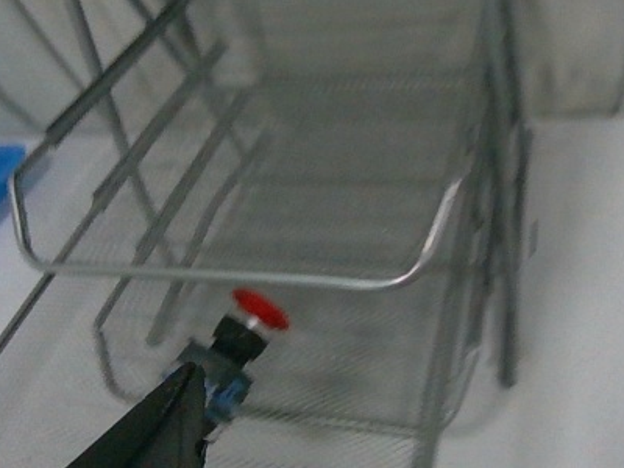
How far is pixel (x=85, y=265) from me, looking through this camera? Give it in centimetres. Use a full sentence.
The camera is separated from pixel (x=85, y=265) by 32.9 cm.
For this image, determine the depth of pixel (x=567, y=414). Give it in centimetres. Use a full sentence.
The z-distance from the camera to pixel (x=567, y=414) is 38.5 cm.
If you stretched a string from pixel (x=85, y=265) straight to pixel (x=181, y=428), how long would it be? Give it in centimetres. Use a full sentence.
Measured in 3D, the distance from pixel (x=85, y=265) to pixel (x=181, y=428) is 25.6 cm.
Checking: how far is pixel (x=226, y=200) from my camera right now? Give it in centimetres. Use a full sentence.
From the lens, pixel (x=226, y=200) is about 59.6 cm away.
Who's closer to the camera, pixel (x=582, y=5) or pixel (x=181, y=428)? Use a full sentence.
Of pixel (x=582, y=5) and pixel (x=181, y=428), the camera is closer to pixel (x=181, y=428).
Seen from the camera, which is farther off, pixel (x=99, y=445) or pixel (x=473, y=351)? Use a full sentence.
Of pixel (x=99, y=445) and pixel (x=473, y=351), the one farther from the camera is pixel (x=473, y=351).
